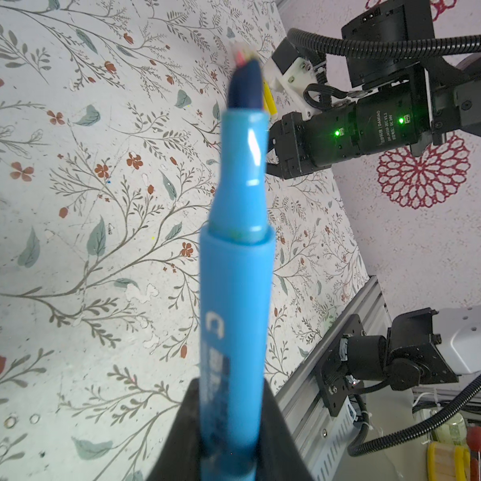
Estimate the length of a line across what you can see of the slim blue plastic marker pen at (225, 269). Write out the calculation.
True size ≈ 1.4 cm
Edges: (200, 269), (272, 271)
Size in the image = √((272 − 200)² + (271 − 269)²) = 72 px
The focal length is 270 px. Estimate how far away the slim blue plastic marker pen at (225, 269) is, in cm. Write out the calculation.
Distance from the camera = focal length × true size ÷ size in the image = 270 × 1.4 ÷ 72 = 5.2 cm
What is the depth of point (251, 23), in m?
0.547
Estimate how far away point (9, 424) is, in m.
0.156
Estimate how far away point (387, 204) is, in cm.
65.5
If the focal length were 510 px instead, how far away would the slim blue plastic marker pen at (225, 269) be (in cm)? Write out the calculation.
Distance from the camera = focal length × true size ÷ size in the image = 510 × 1.4 ÷ 72 = 9.9 cm
